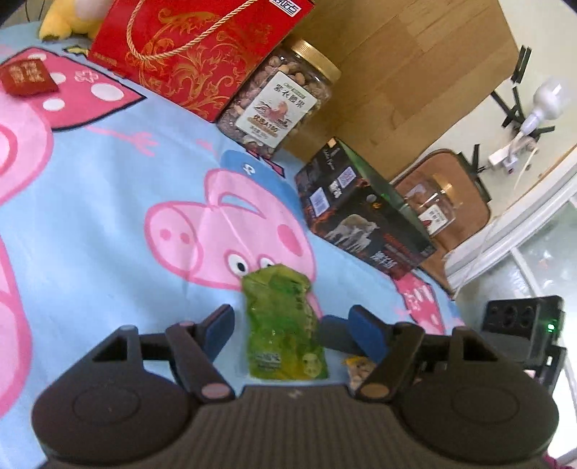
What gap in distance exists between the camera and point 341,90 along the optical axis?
1.299 ft

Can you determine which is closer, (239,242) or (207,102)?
(239,242)

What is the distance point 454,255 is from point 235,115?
0.759 meters

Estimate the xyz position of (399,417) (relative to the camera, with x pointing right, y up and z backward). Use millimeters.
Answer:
(25, -40, -51)

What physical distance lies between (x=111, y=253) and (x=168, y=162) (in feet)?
0.340

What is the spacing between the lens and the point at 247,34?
8.48 inches

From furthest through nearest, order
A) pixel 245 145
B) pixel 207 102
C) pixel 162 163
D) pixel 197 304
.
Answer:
pixel 245 145, pixel 207 102, pixel 162 163, pixel 197 304

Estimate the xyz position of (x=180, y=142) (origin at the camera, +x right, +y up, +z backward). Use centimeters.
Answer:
(-10.6, 9.7, -22.0)

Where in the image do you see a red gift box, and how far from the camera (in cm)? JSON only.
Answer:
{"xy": [195, 47], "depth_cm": 21.5}

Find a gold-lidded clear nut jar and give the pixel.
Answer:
(278, 100)

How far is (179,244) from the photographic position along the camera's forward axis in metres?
0.158

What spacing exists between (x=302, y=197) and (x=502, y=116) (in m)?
0.530

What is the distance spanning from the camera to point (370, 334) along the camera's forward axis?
111 millimetres

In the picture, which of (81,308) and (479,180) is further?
(479,180)

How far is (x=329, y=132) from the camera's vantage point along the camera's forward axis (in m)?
0.456

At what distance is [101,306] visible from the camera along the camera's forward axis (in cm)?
10.2

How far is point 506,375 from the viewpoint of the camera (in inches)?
2.08

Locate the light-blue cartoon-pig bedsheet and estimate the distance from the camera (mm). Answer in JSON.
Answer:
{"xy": [108, 202], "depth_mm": 134}

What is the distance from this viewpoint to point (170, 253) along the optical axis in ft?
0.491

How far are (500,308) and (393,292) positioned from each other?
0.581 ft
